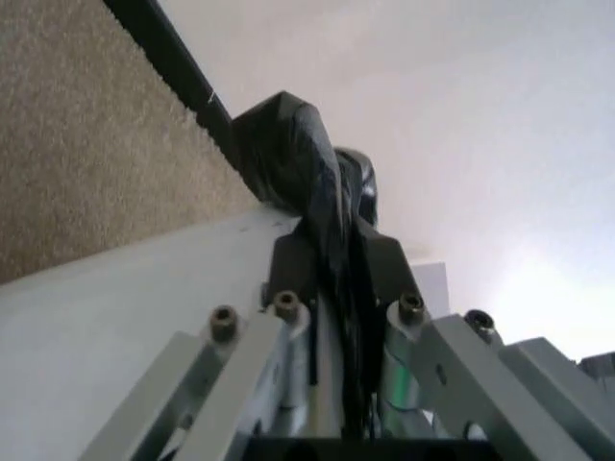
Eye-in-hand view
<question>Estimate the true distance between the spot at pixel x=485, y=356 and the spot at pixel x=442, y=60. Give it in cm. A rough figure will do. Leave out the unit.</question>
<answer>41</answer>
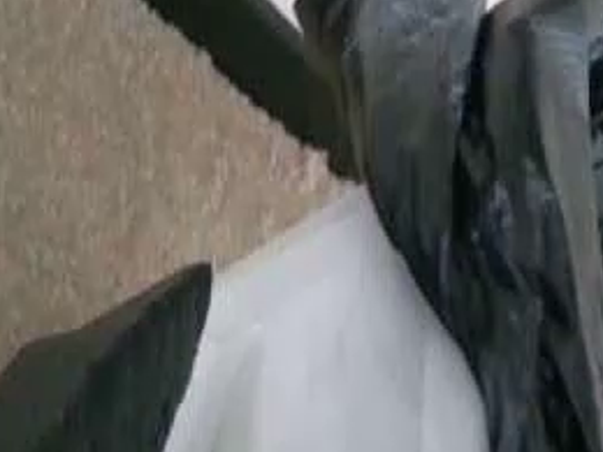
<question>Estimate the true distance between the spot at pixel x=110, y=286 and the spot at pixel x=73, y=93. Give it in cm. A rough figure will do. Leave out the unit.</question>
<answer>7</answer>
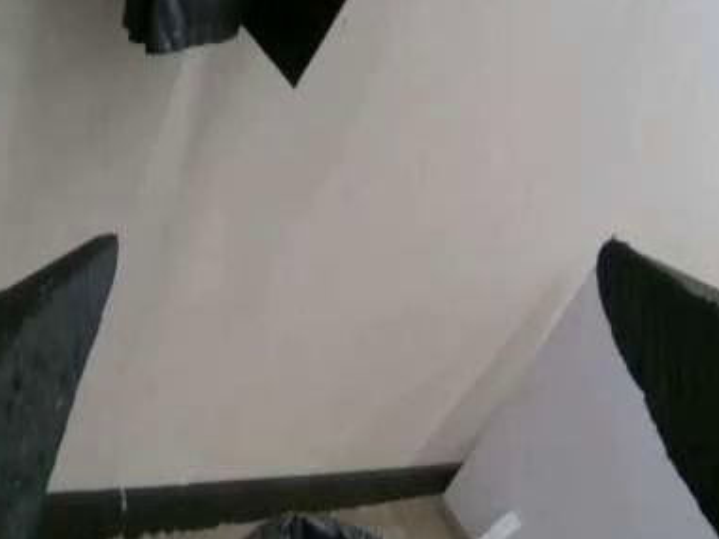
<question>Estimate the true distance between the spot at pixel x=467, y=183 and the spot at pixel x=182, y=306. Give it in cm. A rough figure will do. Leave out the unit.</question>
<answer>34</answer>
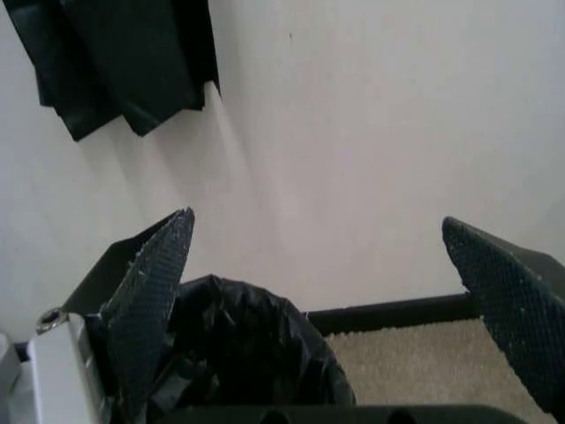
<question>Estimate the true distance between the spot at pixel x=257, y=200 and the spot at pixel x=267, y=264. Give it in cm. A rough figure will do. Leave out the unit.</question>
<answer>10</answer>
